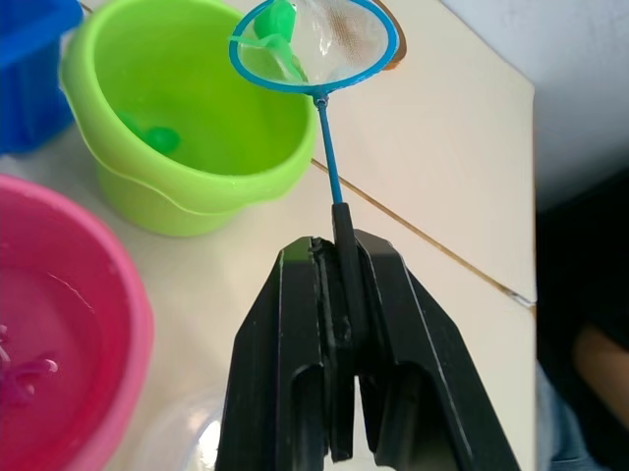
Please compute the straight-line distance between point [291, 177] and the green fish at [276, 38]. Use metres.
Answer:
Just about 0.060 m.
